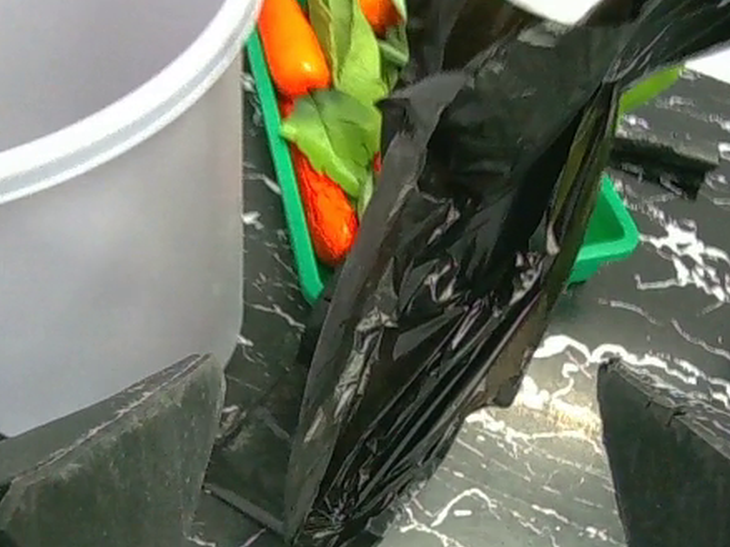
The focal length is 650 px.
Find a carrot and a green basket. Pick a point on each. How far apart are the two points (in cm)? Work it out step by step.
Carrot: pixel (295, 55), depth ≈ 49.9 cm
Green basket: pixel (612, 238), depth ≈ 48.3 cm
Difference across the image ≈ 27.9 cm
Depth difference = 49.9 − 48.3 = 1.6 cm
Straight-line distance = √(difference across the image² + depth difference²) = √(27.9² + 1.6²) = 27.9 cm
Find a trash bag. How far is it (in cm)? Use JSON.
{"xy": [431, 321], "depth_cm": 23.2}
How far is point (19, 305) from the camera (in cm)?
23.7
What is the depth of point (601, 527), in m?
0.420
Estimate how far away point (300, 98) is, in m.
0.499
